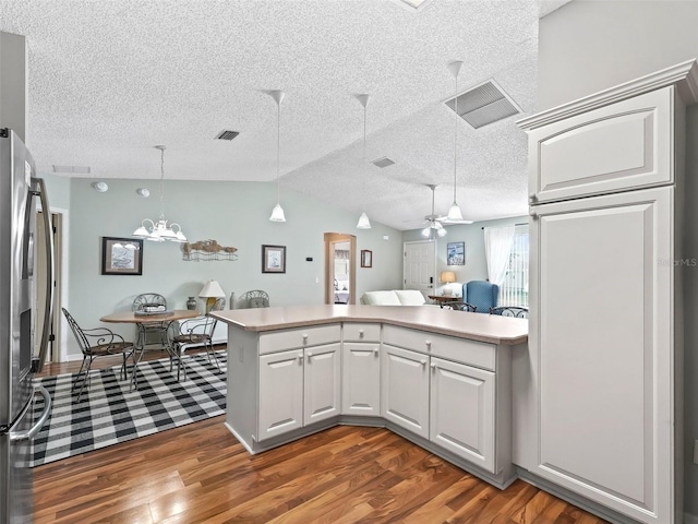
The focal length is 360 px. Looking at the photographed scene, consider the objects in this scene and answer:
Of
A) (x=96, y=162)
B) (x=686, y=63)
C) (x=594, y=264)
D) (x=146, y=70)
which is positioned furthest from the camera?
(x=96, y=162)

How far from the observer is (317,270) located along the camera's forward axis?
24.3ft

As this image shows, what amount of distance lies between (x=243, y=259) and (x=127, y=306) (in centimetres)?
192

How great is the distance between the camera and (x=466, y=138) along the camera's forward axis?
423 centimetres

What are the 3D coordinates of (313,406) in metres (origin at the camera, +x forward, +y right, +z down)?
(2.63, -0.26, 1.07)

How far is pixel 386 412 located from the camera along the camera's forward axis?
2693 mm

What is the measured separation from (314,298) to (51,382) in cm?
437

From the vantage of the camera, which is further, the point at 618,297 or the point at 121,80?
the point at 121,80

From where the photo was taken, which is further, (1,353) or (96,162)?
(96,162)

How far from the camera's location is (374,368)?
2744 millimetres

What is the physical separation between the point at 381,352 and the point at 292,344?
688 mm

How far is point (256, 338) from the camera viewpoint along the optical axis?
7.80 feet

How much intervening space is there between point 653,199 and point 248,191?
5814mm

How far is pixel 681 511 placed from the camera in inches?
63.6

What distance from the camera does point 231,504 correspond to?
189 centimetres

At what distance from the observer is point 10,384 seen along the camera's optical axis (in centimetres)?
123

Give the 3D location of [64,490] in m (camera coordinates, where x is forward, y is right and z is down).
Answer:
(1.99, -1.59, 1.28)

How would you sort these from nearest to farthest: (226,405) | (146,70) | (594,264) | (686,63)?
(686,63) < (594,264) < (146,70) < (226,405)

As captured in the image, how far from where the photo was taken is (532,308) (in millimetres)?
2041

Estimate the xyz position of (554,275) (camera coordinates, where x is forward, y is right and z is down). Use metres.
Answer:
(1.93, 1.12, 0.07)

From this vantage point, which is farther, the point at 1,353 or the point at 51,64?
the point at 51,64

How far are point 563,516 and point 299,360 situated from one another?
1733mm

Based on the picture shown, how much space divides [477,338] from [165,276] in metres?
5.08
